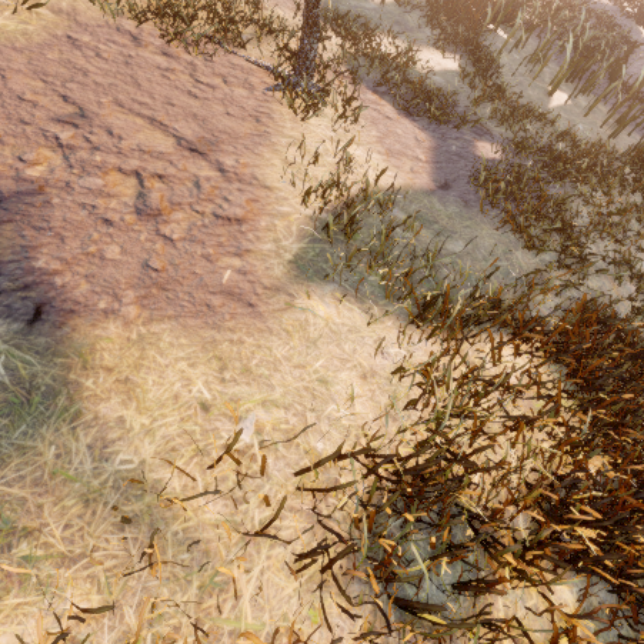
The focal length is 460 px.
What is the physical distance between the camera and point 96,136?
16.3 feet

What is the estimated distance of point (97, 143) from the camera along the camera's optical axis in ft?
16.0

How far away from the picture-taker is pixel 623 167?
343 inches

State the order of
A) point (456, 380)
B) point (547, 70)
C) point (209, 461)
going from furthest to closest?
point (547, 70), point (456, 380), point (209, 461)

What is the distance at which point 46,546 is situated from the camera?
2450 millimetres

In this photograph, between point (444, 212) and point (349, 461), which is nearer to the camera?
point (349, 461)

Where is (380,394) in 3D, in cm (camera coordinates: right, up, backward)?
(49, -60, -370)

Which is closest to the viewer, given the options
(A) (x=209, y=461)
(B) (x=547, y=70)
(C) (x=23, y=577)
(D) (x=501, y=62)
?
(C) (x=23, y=577)

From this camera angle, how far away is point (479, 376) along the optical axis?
410cm

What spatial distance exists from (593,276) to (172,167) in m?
5.75

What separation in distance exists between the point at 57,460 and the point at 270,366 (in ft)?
4.94

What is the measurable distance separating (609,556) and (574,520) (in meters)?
0.32

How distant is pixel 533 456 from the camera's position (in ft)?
12.2

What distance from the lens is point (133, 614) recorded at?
7.72 ft

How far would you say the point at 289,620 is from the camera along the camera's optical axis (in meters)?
2.52

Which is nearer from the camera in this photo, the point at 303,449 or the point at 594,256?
the point at 303,449

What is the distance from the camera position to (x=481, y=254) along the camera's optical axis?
5545 mm

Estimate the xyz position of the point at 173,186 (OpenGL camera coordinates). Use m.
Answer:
(-1.51, 1.39, -4.75)

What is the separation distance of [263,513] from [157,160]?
12.7ft

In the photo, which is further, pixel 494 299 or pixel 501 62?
pixel 501 62

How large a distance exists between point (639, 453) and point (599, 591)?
5.06 feet

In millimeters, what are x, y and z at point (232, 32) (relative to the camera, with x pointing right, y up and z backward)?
(-1422, 4639, -7419)

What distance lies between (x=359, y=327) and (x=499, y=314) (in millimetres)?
1429
